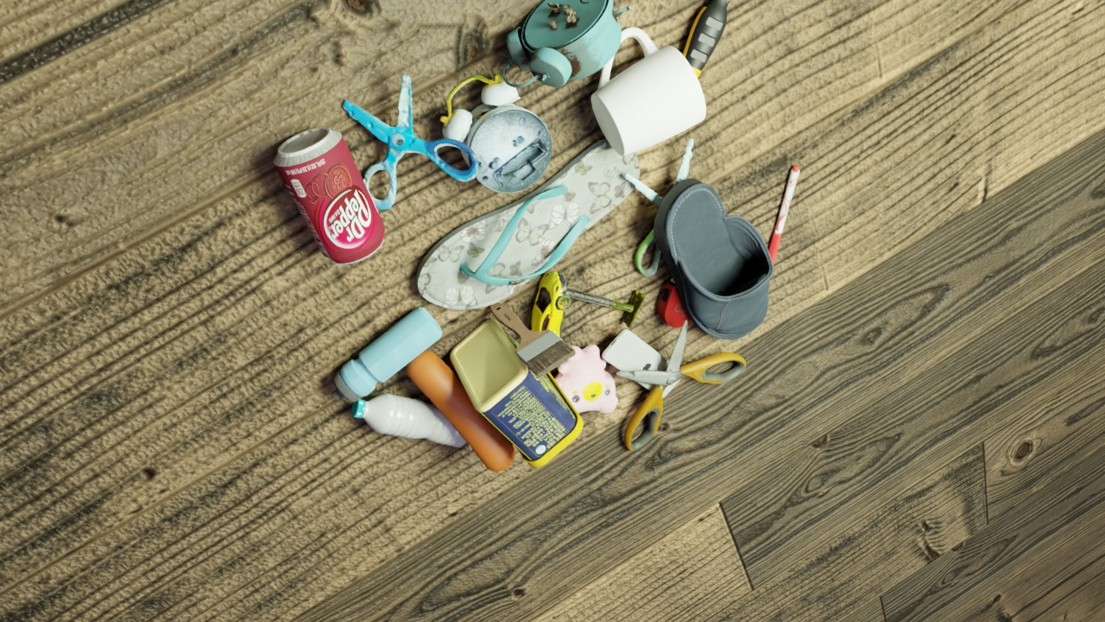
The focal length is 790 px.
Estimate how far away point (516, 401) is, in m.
0.816
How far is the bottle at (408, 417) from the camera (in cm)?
87.6
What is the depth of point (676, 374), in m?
0.992
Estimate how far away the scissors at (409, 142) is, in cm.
72.6
